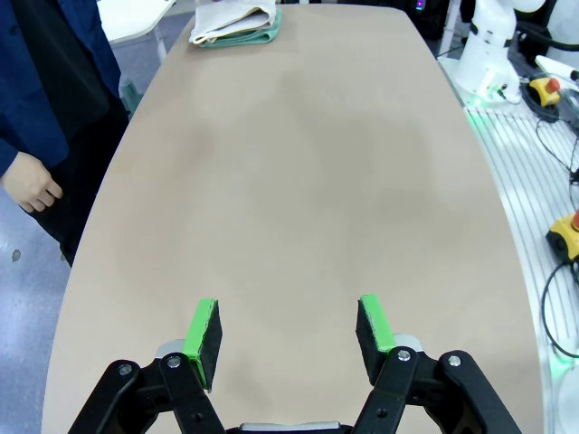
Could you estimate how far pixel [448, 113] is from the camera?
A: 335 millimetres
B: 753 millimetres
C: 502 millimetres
C
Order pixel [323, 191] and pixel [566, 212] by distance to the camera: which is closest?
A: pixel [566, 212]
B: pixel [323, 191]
B
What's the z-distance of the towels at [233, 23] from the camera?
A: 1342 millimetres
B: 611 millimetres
B
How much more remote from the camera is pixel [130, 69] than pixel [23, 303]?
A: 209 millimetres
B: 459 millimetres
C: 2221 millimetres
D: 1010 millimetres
D
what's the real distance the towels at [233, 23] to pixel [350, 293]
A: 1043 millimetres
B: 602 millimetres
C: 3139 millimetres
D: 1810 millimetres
B
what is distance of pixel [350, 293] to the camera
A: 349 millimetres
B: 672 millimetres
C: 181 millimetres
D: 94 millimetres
A
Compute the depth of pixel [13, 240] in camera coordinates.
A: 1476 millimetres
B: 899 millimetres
A
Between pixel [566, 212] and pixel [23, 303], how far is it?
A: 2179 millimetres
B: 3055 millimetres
A
